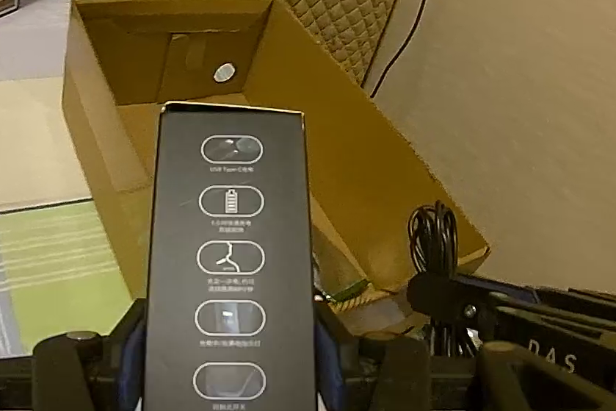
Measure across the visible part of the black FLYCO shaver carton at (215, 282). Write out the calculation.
True size: about 4.0 cm
Endpoints: (148, 282), (311, 282)
Size in the image = 311 - 148 = 163 px
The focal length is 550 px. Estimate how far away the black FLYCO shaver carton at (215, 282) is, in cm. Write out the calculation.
Distance from the camera = focal length * true size / size in the image = 550 * 4.0 / 163 = 13.5 cm
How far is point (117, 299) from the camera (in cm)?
40.8
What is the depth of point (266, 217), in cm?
14.2
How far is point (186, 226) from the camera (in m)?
0.139
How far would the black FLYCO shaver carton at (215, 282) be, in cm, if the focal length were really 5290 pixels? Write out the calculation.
Distance from the camera = focal length * true size / size in the image = 5290 * 4.0 / 163 = 129.8 cm
